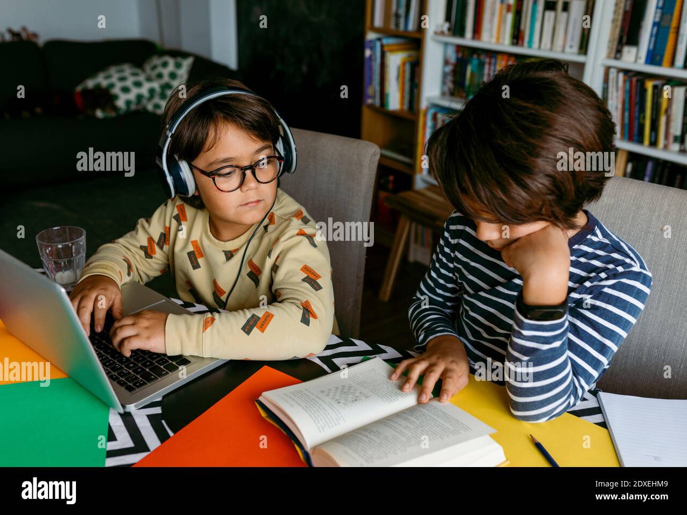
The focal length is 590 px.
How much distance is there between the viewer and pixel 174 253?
130cm

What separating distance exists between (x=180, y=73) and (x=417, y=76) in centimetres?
182

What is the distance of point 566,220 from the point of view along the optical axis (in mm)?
839

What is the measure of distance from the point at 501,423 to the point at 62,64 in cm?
403

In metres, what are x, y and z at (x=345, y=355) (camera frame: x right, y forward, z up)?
(0.00, 0.98, -0.16)

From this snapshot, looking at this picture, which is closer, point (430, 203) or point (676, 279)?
point (676, 279)

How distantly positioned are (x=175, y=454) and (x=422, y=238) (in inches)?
89.6

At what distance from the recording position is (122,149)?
3706mm

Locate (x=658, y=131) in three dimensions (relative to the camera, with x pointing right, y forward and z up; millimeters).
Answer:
(1073, 2019, 428)

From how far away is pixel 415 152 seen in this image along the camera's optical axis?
2.76m

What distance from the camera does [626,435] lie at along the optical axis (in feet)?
2.59

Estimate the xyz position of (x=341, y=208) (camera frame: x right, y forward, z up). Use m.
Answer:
(-0.01, 1.42, 0.12)

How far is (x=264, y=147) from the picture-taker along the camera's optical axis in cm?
114

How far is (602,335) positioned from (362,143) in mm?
734

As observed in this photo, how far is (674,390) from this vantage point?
1070 mm

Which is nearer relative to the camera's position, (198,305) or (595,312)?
(595,312)

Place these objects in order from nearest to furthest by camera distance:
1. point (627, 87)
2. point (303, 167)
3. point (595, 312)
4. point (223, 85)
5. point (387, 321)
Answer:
point (595, 312) → point (223, 85) → point (303, 167) → point (627, 87) → point (387, 321)

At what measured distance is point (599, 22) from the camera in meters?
2.01

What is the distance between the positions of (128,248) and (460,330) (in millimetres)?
741

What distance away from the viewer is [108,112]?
3742 mm

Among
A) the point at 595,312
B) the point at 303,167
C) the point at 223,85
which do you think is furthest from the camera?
the point at 303,167

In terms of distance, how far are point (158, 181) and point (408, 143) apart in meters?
1.56

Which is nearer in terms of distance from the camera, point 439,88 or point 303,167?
point 303,167
